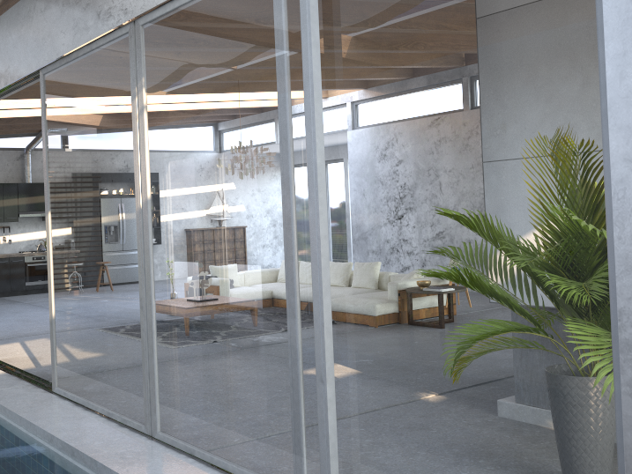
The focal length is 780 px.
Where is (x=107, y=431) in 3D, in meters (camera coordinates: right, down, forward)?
(-1.41, 1.32, 5.28)

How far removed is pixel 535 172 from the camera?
2.81 meters

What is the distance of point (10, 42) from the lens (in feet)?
23.0

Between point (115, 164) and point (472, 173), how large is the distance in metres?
3.06

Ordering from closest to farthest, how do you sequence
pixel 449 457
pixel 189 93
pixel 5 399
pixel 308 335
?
1. pixel 449 457
2. pixel 308 335
3. pixel 189 93
4. pixel 5 399

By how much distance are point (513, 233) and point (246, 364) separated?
1815 mm

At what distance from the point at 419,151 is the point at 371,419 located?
1226 mm

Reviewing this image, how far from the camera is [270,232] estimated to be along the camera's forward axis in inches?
155

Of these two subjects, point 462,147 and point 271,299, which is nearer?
point 462,147

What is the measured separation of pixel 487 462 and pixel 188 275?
86.4 inches

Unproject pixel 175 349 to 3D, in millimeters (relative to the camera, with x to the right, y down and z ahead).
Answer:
(-861, 690, 4784)

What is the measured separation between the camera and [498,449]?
3011mm

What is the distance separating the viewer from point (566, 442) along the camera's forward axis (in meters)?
2.78

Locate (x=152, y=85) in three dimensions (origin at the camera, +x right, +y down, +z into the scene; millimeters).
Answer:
(-1039, -958, 4869)

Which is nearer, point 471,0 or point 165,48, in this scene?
point 471,0

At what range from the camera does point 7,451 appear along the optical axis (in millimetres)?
5079

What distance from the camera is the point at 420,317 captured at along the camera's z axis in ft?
10.8

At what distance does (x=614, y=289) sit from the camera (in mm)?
2596

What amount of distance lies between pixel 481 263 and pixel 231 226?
1631 millimetres

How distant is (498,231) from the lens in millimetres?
2949

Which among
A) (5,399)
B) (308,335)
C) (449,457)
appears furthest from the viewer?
(5,399)

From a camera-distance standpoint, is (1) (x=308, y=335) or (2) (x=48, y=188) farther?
(2) (x=48, y=188)

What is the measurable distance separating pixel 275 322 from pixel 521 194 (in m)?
1.55
